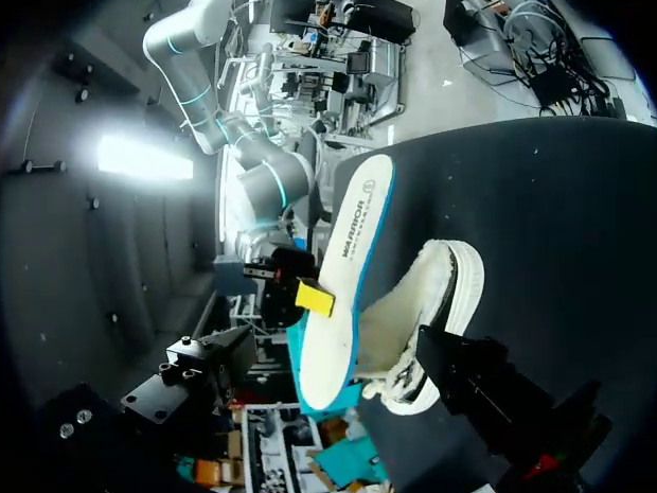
Q: Distance of the spot at column 165, row 152 from the lens?
[A] 1930 mm
[B] 3592 mm
A: A
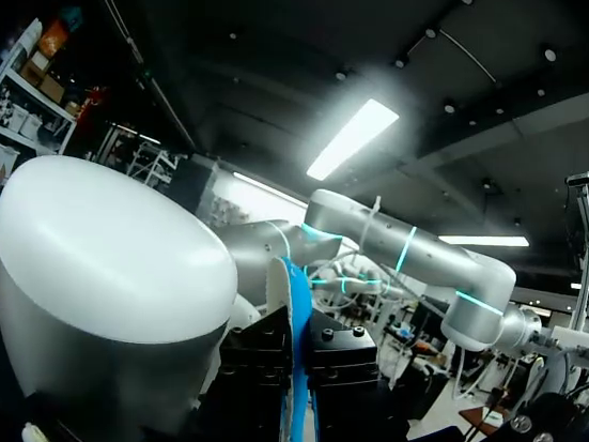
Q: Distance of the spot at column 466, row 284 from the lens?
[A] 178 mm
[B] 610 mm
[C] 1129 mm
[D] 329 mm
A: D
